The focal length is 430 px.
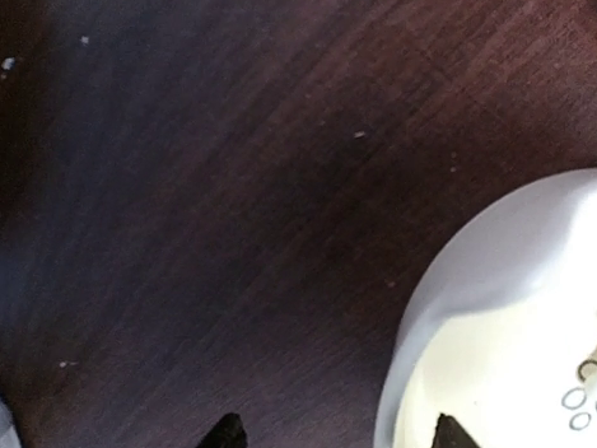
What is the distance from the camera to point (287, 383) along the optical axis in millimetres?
140

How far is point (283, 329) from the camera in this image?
0.448 feet

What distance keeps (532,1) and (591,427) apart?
0.434 feet

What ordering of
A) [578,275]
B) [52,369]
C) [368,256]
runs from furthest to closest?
[52,369] > [368,256] > [578,275]

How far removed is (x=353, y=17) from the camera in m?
0.11

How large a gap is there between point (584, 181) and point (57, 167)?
0.19 meters

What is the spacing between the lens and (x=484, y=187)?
0.11 metres

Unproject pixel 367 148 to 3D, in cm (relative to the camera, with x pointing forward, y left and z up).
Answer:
(11.8, -1.9, 2.1)

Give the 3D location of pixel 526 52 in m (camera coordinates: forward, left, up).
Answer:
(0.099, -0.062, 0.047)

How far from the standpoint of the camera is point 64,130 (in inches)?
6.03

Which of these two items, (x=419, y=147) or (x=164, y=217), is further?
(x=164, y=217)

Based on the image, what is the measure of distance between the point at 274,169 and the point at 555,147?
82 mm

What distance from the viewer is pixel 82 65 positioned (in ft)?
0.48

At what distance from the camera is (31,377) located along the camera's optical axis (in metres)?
0.19

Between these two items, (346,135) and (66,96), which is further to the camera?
(66,96)

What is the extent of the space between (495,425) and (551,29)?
118 millimetres

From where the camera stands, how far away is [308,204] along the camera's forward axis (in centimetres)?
12.7

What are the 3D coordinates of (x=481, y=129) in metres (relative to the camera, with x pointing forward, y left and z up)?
(0.107, -0.050, 0.026)

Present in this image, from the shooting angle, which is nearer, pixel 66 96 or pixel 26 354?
pixel 66 96

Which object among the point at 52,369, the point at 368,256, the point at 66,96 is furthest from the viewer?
the point at 52,369

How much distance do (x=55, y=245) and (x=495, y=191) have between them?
17.0 centimetres

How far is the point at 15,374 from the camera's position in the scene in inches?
7.77

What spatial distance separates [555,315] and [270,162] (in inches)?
3.71
